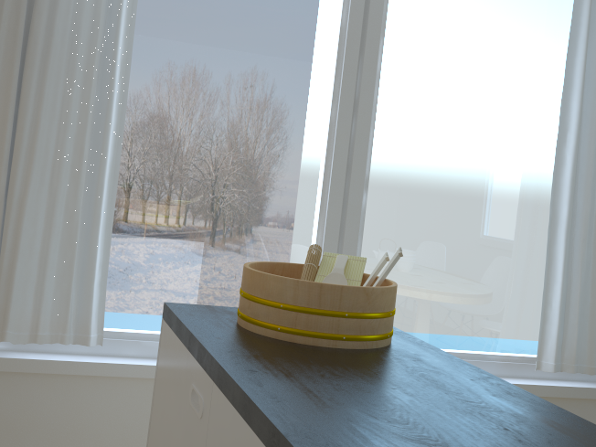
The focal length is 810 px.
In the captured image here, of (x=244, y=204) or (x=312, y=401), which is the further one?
(x=244, y=204)

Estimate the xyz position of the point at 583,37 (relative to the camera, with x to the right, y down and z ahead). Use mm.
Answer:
(1280, -831, 3624)

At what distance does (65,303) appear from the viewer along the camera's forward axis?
9.64 ft

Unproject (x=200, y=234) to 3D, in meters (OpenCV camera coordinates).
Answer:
(-0.40, 0.04, 3.30)

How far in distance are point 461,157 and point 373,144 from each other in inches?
16.9

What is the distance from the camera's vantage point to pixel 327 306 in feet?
5.98

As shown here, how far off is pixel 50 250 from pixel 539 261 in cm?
220

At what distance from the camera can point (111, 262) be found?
3.19 m

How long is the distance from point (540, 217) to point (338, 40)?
1262 mm

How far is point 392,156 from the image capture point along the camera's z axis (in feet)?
11.6

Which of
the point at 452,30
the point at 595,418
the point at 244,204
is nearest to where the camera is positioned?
the point at 244,204

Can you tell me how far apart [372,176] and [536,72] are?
0.95 metres

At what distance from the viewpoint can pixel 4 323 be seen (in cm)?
285

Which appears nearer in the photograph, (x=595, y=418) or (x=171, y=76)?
(x=171, y=76)

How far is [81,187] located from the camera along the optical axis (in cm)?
294

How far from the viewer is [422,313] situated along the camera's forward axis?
144 inches

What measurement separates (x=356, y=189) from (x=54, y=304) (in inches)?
52.0

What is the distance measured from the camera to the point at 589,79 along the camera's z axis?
3672mm

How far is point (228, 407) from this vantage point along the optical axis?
1.45m

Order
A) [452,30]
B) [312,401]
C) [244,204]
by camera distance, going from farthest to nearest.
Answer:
[452,30], [244,204], [312,401]

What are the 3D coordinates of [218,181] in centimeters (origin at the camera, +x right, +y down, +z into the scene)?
(-33, -17, 330)

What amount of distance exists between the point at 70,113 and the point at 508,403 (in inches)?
77.1

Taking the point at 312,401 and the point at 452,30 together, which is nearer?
the point at 312,401
